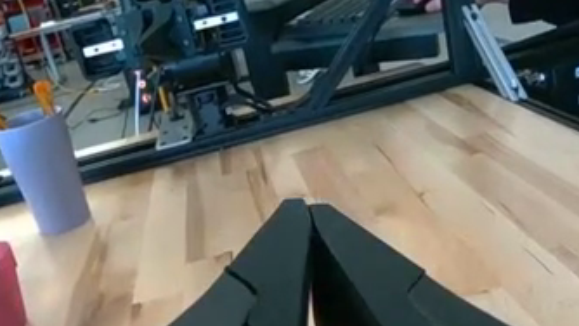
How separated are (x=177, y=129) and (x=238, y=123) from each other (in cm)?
7.3

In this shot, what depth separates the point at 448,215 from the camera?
399mm

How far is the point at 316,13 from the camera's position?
0.732m

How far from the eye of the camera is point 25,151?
0.528 meters

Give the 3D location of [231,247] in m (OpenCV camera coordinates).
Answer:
(-0.044, 0.062, 0.424)

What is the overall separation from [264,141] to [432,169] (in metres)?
0.189

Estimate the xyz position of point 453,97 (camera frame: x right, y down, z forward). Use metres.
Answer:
(0.165, -0.067, 0.576)

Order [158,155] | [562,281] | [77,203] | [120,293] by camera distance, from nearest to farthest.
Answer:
1. [562,281]
2. [120,293]
3. [77,203]
4. [158,155]

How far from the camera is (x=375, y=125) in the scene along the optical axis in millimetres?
554

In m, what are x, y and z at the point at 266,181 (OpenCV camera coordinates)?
(-0.022, 0.016, 0.504)

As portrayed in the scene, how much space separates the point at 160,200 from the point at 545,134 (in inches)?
13.19

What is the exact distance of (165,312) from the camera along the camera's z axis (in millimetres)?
371

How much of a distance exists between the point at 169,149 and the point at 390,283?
55.7 centimetres

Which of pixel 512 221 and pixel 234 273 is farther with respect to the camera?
pixel 512 221

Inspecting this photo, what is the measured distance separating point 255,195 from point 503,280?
21.8 cm

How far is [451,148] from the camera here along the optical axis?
1.579 feet

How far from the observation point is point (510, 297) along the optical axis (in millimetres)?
321

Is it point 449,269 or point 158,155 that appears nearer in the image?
point 449,269

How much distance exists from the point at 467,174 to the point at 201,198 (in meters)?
0.223

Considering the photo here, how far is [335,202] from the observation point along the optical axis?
0.446 m

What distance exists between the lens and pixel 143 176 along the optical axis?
57.3 centimetres

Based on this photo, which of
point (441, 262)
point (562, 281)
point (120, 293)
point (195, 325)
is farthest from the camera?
point (120, 293)

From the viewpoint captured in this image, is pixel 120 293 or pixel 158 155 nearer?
pixel 120 293
